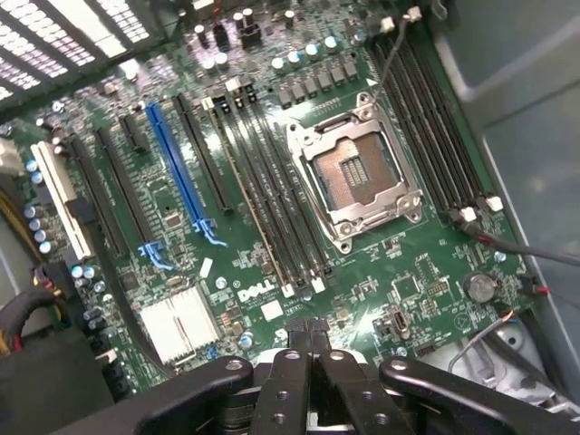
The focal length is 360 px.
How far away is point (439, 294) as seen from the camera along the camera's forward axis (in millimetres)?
260

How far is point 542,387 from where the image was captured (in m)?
0.270

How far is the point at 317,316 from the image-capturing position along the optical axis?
262 millimetres

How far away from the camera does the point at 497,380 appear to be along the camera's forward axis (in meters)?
0.277

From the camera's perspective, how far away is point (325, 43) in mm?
253

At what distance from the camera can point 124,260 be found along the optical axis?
258mm

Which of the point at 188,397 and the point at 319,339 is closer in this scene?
the point at 188,397

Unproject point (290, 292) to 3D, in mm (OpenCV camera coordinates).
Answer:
(1, 47, 238)

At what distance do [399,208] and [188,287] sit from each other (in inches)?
6.36

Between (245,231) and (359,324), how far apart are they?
107mm

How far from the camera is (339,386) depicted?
0.091 m

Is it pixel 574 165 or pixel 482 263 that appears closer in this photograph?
pixel 574 165

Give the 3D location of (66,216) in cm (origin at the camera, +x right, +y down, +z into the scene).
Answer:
(-15.3, -0.4, 24.4)

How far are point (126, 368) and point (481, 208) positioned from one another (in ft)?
0.915

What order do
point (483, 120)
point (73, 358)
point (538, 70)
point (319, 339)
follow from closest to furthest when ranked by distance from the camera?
point (319, 339) → point (538, 70) → point (73, 358) → point (483, 120)

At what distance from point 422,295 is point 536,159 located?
0.377ft

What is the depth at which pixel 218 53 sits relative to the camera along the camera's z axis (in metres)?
0.259

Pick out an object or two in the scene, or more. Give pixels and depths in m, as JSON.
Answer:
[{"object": "empty processor socket", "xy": [355, 172], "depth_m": 0.258}, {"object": "motherboard", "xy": [181, 207], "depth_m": 0.259}]
